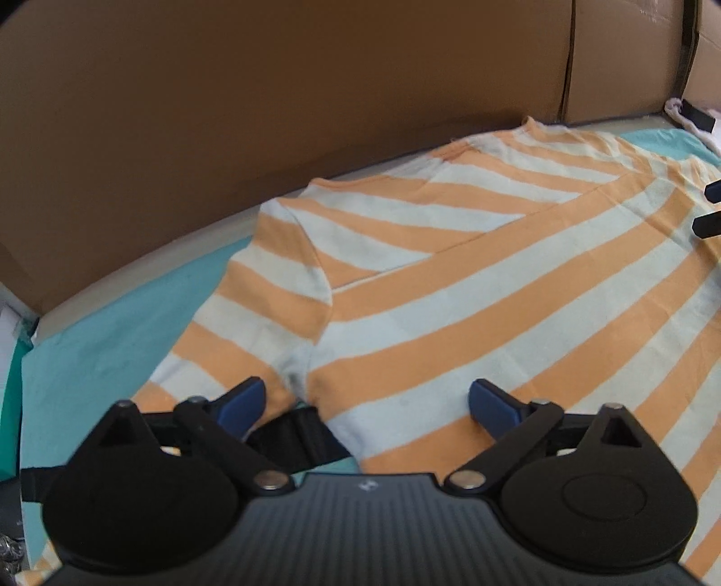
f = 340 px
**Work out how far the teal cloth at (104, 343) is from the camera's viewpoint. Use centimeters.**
Roughly 21.6 centimeters from the viewpoint.

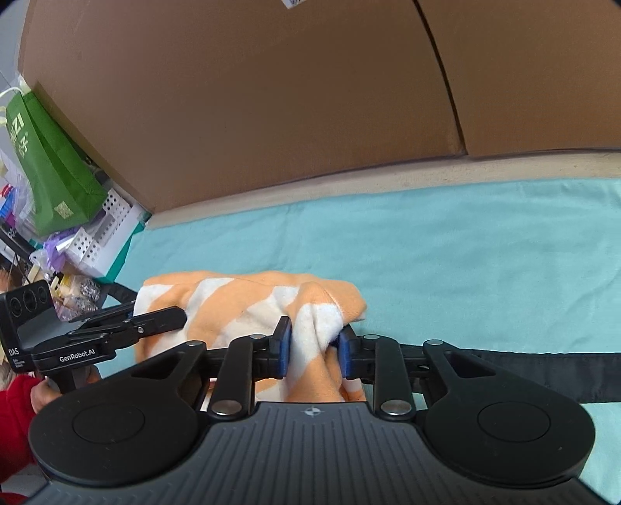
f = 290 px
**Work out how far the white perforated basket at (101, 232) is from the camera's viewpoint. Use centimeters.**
Roughly 55.6 centimeters from the viewpoint.

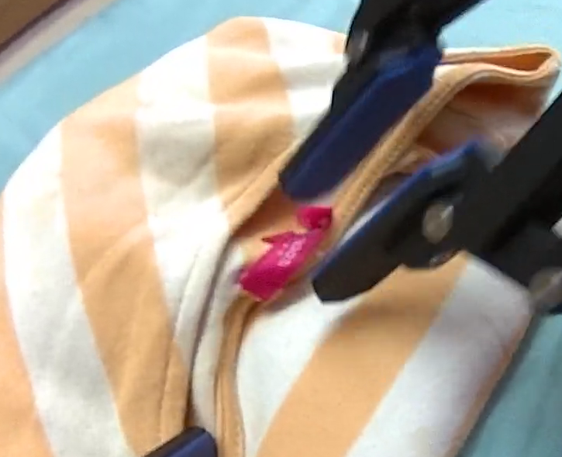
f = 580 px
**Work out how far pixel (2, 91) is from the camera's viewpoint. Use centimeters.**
Roughly 30.4 centimeters from the viewpoint.

